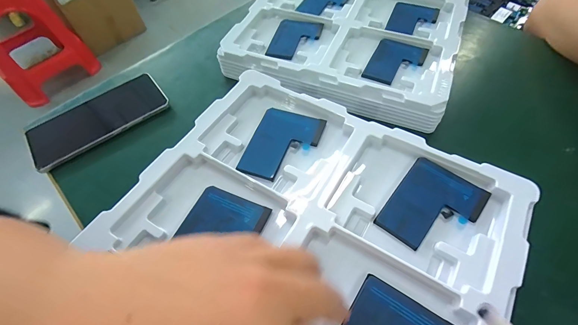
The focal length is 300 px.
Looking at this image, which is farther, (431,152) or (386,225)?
(431,152)

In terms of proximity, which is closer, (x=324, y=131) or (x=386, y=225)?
(x=386, y=225)

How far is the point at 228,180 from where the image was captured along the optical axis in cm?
25.9

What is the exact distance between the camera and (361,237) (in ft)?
0.72

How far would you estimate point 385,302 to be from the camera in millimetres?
195

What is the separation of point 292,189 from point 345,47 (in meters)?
0.23

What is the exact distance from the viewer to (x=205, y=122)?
0.921 ft

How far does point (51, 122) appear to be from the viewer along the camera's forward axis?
0.38 m

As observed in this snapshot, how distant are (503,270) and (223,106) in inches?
10.24

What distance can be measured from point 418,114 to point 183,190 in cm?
25.5

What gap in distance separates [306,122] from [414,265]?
15.2cm

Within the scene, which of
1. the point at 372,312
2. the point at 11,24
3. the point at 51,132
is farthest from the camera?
the point at 11,24

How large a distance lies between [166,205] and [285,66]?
21.3 centimetres

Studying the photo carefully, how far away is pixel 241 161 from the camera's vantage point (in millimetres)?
263

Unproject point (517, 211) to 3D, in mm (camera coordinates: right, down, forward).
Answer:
(169, 36, 219)

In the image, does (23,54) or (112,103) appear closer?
(112,103)

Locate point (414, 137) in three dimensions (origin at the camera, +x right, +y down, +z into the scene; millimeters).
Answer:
(111, -22, 263)

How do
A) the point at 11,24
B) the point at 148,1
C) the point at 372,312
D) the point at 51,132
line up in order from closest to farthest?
the point at 372,312 < the point at 51,132 < the point at 11,24 < the point at 148,1

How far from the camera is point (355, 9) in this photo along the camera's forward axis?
413mm

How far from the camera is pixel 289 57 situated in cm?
37.8

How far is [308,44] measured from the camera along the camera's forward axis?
390 mm

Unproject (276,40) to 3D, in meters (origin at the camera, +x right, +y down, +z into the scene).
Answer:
(-0.017, -0.164, 0.399)

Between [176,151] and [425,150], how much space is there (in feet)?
0.71
